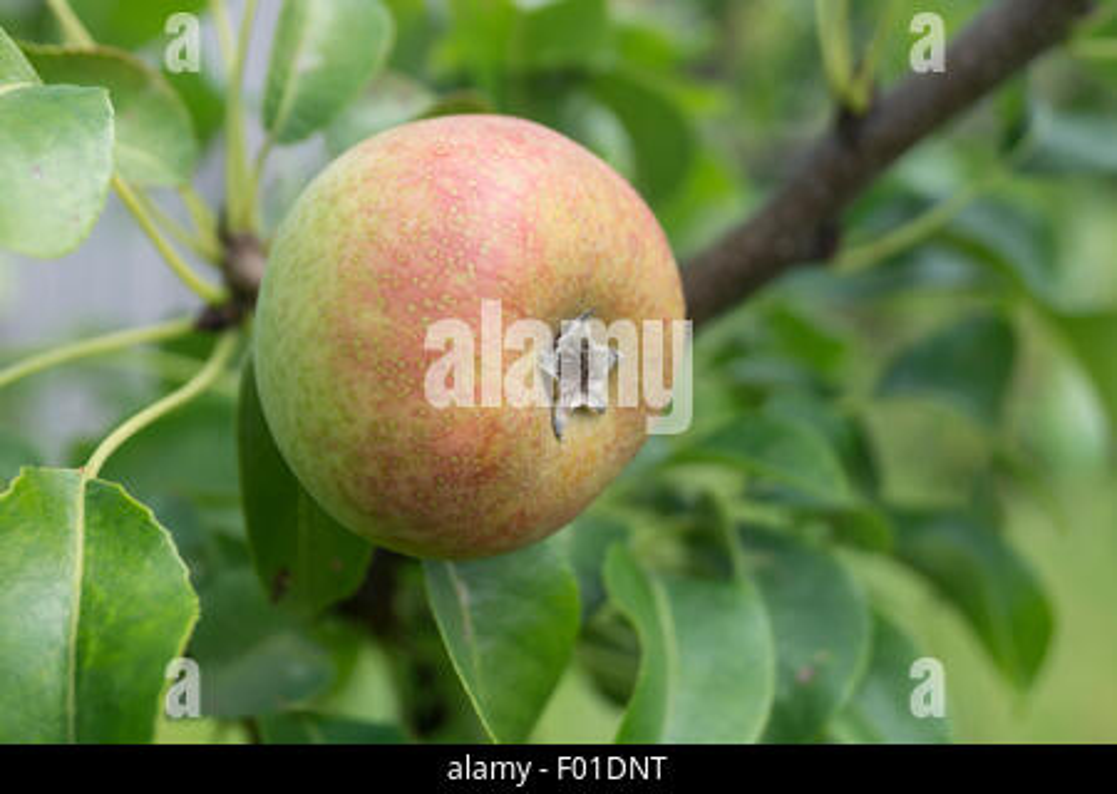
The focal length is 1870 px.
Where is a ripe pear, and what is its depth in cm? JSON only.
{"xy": [425, 274], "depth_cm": 24.0}
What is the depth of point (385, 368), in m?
0.240
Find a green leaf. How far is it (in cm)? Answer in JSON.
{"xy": [291, 522], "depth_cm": 27.9}
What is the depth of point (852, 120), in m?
0.334
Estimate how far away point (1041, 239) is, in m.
0.388
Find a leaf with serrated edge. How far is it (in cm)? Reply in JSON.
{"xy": [807, 631], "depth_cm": 30.9}
